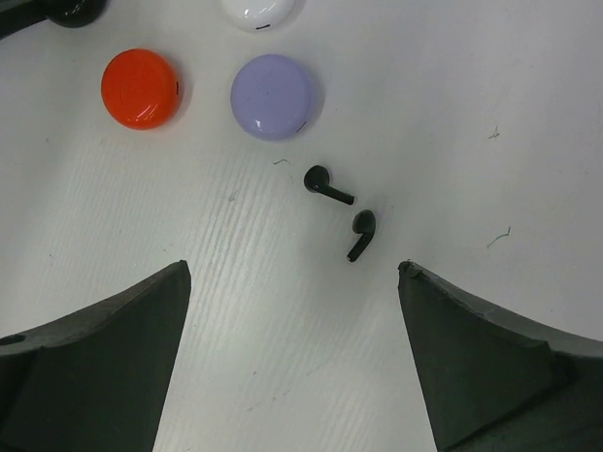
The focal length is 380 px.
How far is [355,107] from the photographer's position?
0.743 ft

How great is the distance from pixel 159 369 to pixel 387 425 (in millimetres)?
174

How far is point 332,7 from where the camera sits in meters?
0.23

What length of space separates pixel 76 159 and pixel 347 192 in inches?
7.32

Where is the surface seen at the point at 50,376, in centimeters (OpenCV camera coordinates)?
(-4.4, 2.6, 6.5)

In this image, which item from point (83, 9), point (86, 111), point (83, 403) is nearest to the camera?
point (83, 403)

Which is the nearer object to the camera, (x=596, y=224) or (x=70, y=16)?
(x=596, y=224)

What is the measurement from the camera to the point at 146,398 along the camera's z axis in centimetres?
10.5

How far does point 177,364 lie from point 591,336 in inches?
9.97

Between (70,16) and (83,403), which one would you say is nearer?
(83,403)

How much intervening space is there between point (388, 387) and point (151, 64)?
24.5 centimetres

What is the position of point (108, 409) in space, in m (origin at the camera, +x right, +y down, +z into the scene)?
(-0.044, 0.041, 0.084)

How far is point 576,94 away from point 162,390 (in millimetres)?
248

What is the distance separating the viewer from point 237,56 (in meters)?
0.24

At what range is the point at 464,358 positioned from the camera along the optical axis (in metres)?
0.09

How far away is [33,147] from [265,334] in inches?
8.16

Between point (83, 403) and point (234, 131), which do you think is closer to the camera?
point (83, 403)

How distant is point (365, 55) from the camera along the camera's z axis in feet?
0.73

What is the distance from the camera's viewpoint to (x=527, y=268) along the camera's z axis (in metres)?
0.22

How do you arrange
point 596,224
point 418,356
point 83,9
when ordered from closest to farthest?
point 418,356
point 596,224
point 83,9

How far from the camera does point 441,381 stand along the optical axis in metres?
0.11

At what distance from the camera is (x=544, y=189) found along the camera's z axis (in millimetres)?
213

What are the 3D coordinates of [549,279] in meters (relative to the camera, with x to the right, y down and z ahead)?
(0.141, 0.031, 0.216)
